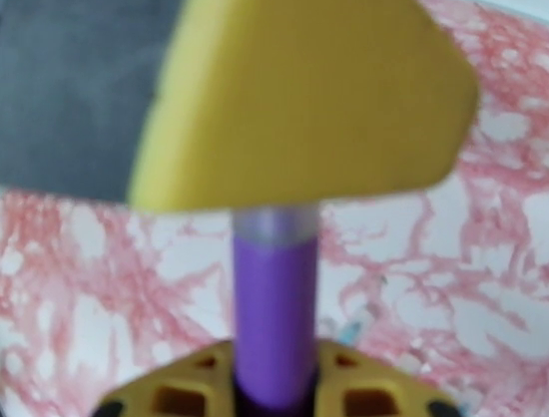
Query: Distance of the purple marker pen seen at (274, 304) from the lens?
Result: In this image, the depth of the purple marker pen seen at (274, 304) is roughly 2.5 inches.
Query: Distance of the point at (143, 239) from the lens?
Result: In this image, the depth of the point at (143, 239) is roughly 15.1 inches.
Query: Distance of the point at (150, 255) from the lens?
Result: In this image, the depth of the point at (150, 255) is roughly 14.6 inches.
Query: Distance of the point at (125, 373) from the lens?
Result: In this image, the depth of the point at (125, 373) is roughly 12.3 inches.
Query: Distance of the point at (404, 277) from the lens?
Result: In this image, the depth of the point at (404, 277) is roughly 11.3 inches.
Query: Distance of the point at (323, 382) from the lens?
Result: In this image, the depth of the point at (323, 382) is roughly 2.9 inches.
